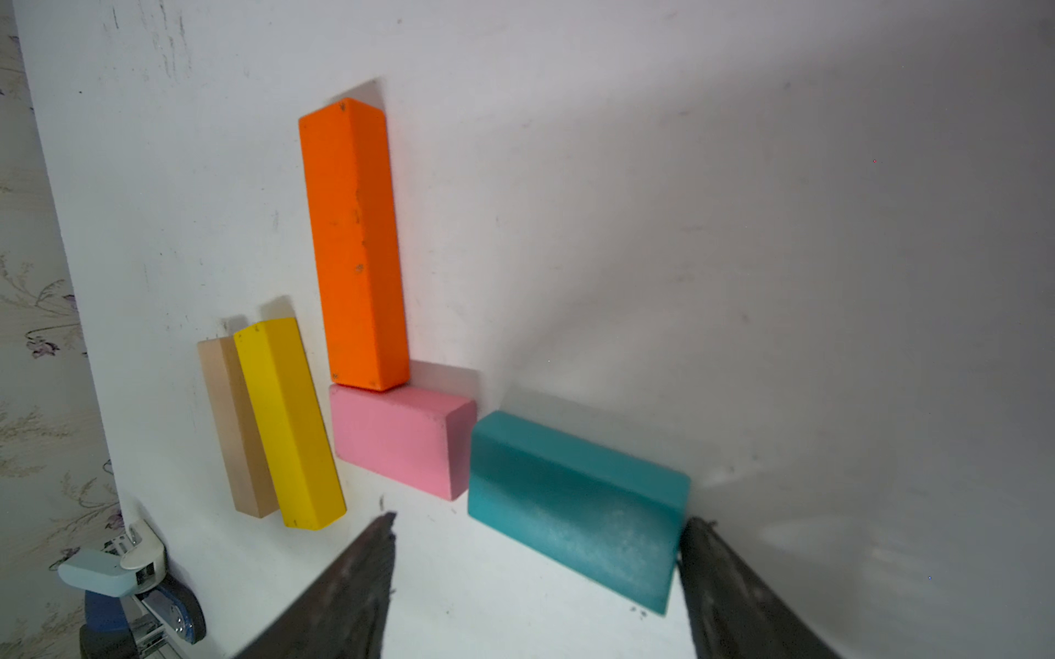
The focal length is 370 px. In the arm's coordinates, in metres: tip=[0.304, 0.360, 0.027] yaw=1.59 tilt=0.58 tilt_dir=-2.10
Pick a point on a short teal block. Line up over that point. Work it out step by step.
Short teal block: pixel (577, 501)
Spot straight below the gripper: (548, 539)
Error right in the picture ≈ 0.007 m
Error up in the picture ≈ 0.012 m
Picture right, in the arm's axes = (cos(yaw), sin(yaw)) = (cos(1.59), sin(1.59)) = (-0.019, 1.000)
Picture up, in the arm's axes = (-sin(yaw), cos(yaw)) = (-1.000, -0.019)
Move = error right * picture right + error up * picture up = 0.007 * (-0.019, 1.000) + 0.012 * (-1.000, -0.019) = (-0.012, 0.007) m
New position = tip + move = (0.304, 0.360) + (-0.012, 0.007) = (0.292, 0.367) m
Length of the move = sqrt((-0.012)^2 + 0.007^2) = 0.014 m
Lined up before the move (within 0.02 m)? 0.014 < 0.02, so yes
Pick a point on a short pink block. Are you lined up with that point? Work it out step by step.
Short pink block: pixel (399, 442)
Spot straight below the gripper: (548, 539)
Error right in the picture ≈ -0.055 m
Error up in the picture ≈ 0.011 m
Picture right, in the arm's axes = (cos(yaw), sin(yaw)) = (cos(1.59), sin(1.59)) = (-0.019, 1.000)
Picture up, in the arm's axes = (-sin(yaw), cos(yaw)) = (-1.000, -0.019)
Move = error right * picture right + error up * picture up = -0.055 * (-0.019, 1.000) + 0.011 * (-1.000, -0.019) = (-0.010, -0.055) m
New position = tip + move = (0.304, 0.360) + (-0.010, -0.055) = (0.294, 0.305) m
Length of the move = sqrt((-0.010)^2 + (-0.055)^2) = 0.056 m
Lined up (within 0.02 m)? 0.056 >= 0.02, so no
